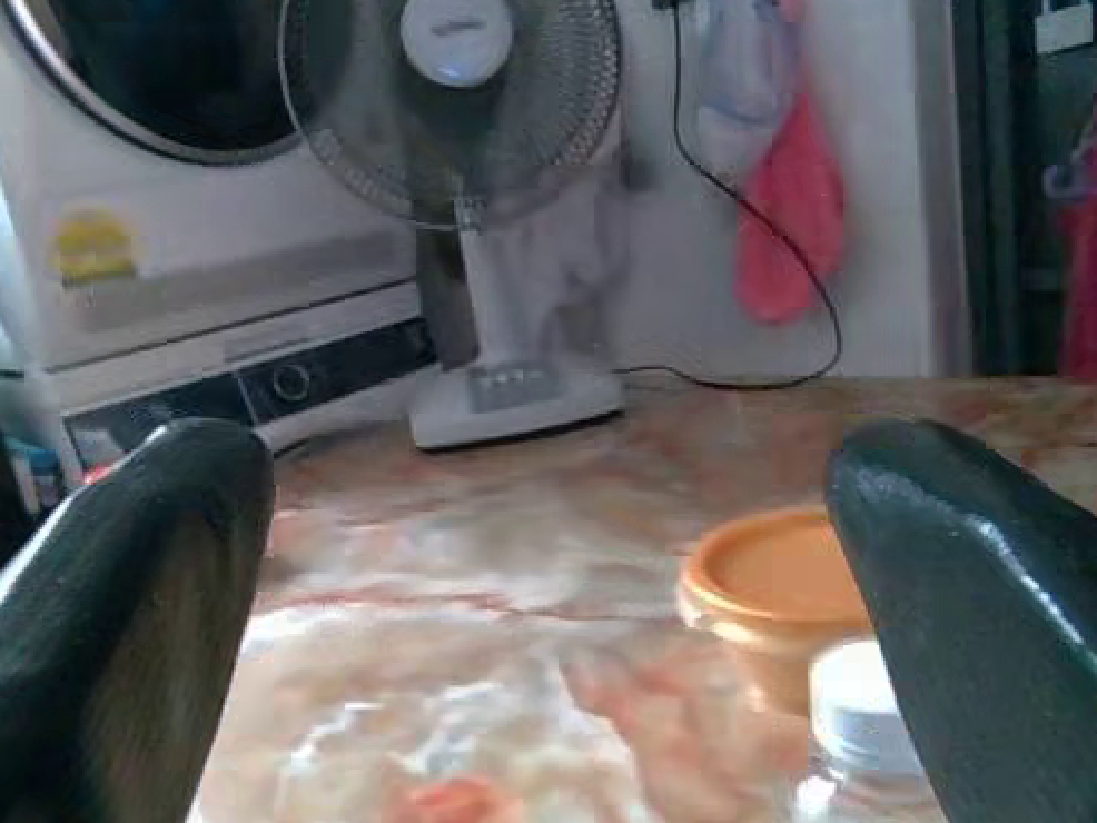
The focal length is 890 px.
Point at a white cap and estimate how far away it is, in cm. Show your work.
Location: (860, 730)
Edges: (832, 650), (875, 771)
Size in the image = √((875 − 832)² + (771 − 650)²) = 128 px
Real size ≈ 2.7 cm
Distance from the camera = focal length × real size / size in the image = 890 × 2.7 / 128 = 18.8 cm
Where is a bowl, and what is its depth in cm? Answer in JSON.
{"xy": [766, 581], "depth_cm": 42.1}
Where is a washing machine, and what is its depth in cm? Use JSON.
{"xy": [134, 107], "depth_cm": 103.2}
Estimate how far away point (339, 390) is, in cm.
122.6
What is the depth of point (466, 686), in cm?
47.2
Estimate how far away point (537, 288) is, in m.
1.19
